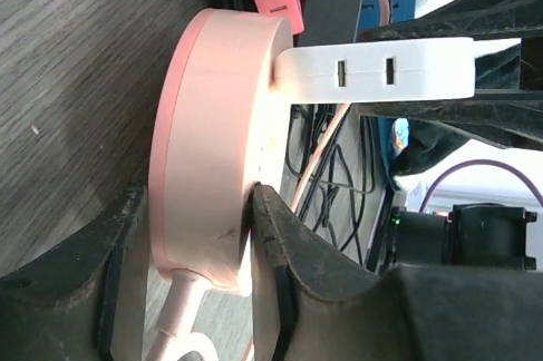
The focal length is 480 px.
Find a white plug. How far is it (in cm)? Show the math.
Location: (411, 69)
Opposite edges: (273, 78), (474, 66)
Apparent size = √((474 - 273)² + (78 - 66)²) = 201 px
True size ≈ 5.5 cm
Depth = focal length · true size / apparent size = 480 · 5.5 / 201 = 13.1 cm
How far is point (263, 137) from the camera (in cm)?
14.2
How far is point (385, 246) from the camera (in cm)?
53.9
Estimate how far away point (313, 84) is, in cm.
13.8
